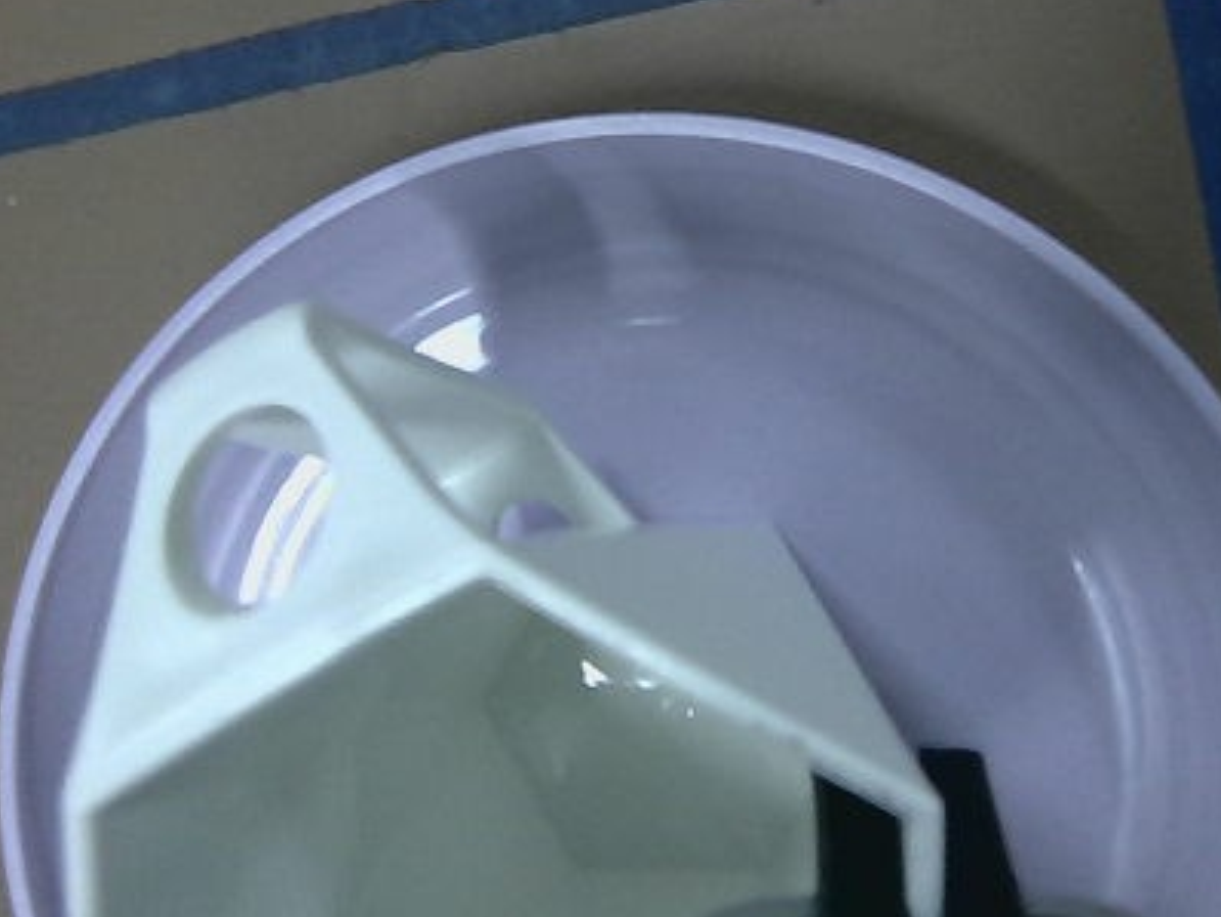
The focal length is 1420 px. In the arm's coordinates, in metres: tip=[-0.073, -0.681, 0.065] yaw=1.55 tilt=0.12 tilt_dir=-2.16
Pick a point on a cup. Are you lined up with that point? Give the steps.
Cup: at (434, 765)
Spot straight below the gripper: (925, 659)
Error right in the picture ≈ -0.065 m
Error up in the picture ≈ -0.004 m
Picture right, in the arm's axes = (cos(yaw), sin(yaw)) = (cos(1.55), sin(1.55)) = (0.021, 1.000)
Picture up, in the arm's axes = (-sin(yaw), cos(yaw)) = (-1.000, 0.021)
Move = error right · picture right + error up · picture up = -0.065 · (0.021, 1.000) + (-0.004) · (-1.000, 0.021) = (0.003, -0.065) m
Target = tip + move = (-0.073, -0.681) + (0.003, -0.065) = (-0.070, -0.746) m
Length of the move = √(0.003² + (-0.065)²) = 0.065 m
Lined up (within 0.02 m)? 0.065 ≥ 0.02, so no
